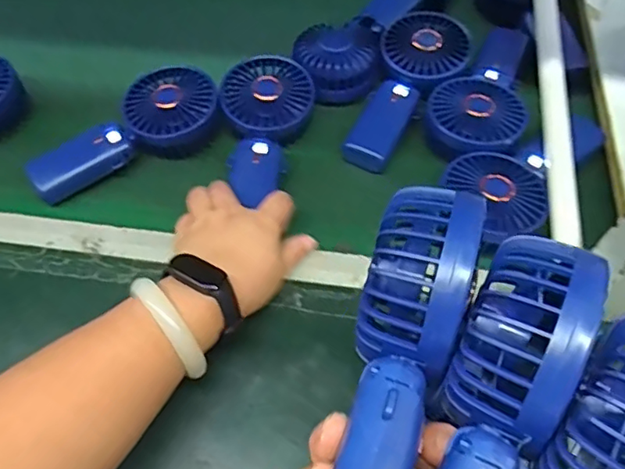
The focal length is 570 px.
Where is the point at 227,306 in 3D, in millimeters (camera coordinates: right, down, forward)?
(-57, 48, 378)

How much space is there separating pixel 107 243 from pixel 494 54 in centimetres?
41.2

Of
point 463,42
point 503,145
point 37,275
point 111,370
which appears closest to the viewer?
point 111,370

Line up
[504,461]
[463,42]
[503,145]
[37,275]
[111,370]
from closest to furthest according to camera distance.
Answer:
[504,461] → [111,370] → [37,275] → [503,145] → [463,42]

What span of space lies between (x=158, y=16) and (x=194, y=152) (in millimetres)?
313

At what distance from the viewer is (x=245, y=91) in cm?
52.7

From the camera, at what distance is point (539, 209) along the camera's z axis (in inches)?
18.39

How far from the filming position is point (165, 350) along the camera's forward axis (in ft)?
1.142

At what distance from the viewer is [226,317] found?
0.379 metres

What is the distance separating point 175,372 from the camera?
35.7 cm

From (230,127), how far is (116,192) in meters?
0.127

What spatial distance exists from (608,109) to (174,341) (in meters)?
0.442

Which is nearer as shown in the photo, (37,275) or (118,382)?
(118,382)

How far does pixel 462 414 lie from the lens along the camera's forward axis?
0.225 metres

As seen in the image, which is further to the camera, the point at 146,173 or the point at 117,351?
the point at 146,173

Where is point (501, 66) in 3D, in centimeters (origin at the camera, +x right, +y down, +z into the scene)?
(18.4, -16.4, 56.4)

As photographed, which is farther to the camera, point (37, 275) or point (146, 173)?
point (146, 173)

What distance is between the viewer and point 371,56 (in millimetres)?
557

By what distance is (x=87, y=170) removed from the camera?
1.643 feet

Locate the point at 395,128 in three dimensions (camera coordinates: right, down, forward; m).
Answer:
(0.077, -0.098, 0.533)

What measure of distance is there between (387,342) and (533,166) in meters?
0.326

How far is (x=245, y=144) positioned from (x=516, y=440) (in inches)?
14.24

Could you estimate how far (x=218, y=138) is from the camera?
0.550 m
